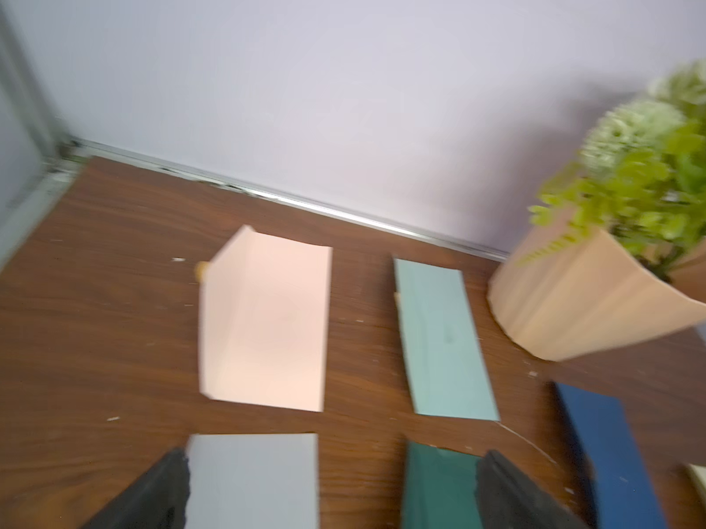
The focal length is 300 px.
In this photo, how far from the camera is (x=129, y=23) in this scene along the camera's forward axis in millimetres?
316

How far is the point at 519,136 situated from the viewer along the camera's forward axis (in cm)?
41.5

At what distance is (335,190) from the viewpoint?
0.475 m

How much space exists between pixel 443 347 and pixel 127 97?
50.6 cm

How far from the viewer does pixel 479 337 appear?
0.436m

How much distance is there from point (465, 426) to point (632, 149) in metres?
0.300

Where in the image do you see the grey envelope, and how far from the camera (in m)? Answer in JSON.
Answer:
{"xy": [252, 481], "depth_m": 0.252}

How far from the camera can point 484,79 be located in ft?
1.198

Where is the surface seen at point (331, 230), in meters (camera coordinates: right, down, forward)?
(-0.035, -0.047, 0.465)

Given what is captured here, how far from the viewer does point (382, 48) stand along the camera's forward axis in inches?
13.45

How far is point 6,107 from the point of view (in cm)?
34.2

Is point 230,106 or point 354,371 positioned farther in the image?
point 230,106

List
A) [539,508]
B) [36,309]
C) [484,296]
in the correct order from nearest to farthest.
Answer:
[539,508]
[36,309]
[484,296]

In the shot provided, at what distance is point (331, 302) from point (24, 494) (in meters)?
0.317

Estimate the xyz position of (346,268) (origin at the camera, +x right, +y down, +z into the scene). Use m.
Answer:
(-0.011, 0.008, 0.430)

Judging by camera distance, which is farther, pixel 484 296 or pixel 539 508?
pixel 484 296

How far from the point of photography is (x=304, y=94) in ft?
1.224

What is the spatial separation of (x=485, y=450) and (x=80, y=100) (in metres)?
0.639
